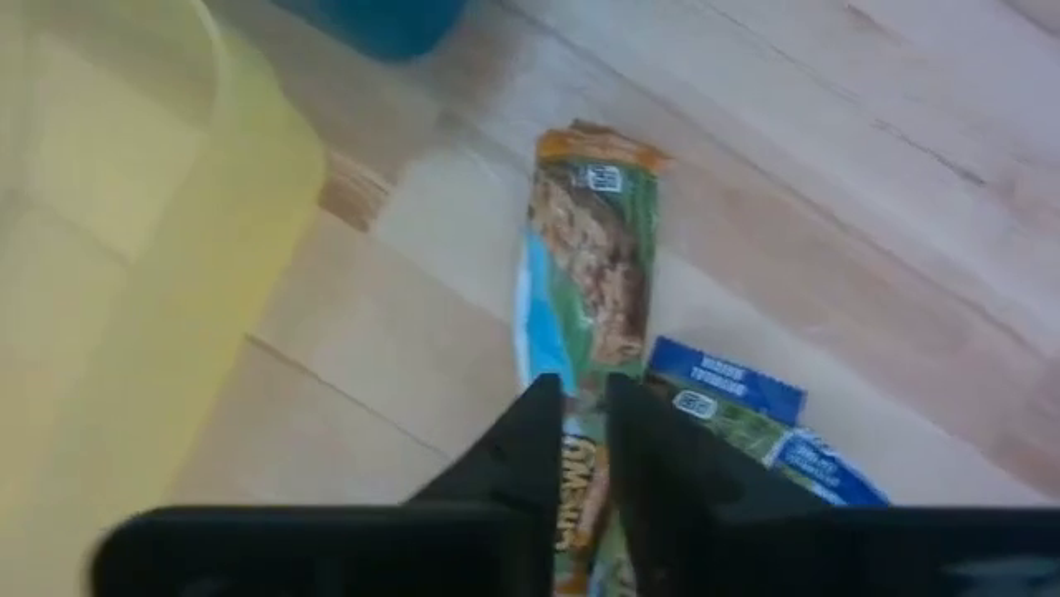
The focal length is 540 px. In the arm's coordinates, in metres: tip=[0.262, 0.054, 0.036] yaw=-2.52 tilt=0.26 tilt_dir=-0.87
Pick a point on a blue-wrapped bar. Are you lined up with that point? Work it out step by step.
Blue-wrapped bar: at (746, 417)
Spot straight below the gripper: (575, 363)
Error right in the image ≈ 0.046 m
Error up in the image ≈ -0.015 m
Image right, in the arm's axes = (cos(yaw), sin(yaw)) = (cos(-2.52), sin(-2.52)) = (-0.813, -0.582)
Image up, in the arm's axes = (-sin(yaw), cos(yaw)) = (0.582, -0.813)
Move = error right × image right + error up × image up = 0.046 × (-0.813, -0.582) + (-0.015) × (0.582, -0.813) = (-0.046, -0.015) m
New position = tip + move = (0.262, 0.054) + (-0.046, -0.015) = (0.216, 0.039) m
Length of the move = √((-0.046)² + (-0.015)²) = 0.048 m
Lined up (within 0.02 m)? 0.048 ≥ 0.02, so no
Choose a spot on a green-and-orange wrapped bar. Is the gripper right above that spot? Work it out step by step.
Green-and-orange wrapped bar: at (592, 274)
Spot straight below the gripper: (575, 363)
Error right in the image ≈ 0.004 m
Error up in the image ≈ 0.023 m
Image right, in the arm's axes = (cos(yaw), sin(yaw)) = (cos(-2.52), sin(-2.52)) = (-0.813, -0.582)
Image up, in the arm's axes = (-sin(yaw), cos(yaw)) = (0.582, -0.813)
Move = error right × image right + error up × image up = 0.004 × (-0.813, -0.582) + 0.023 × (0.582, -0.813) = (0.010, -0.021) m
New position = tip + move = (0.262, 0.054) + (0.010, -0.021) = (0.272, 0.033) m
Length of the move = √(0.010² + (-0.021)²) = 0.023 m
Lined up (within 0.02 m)? 0.023 ≥ 0.02, so no
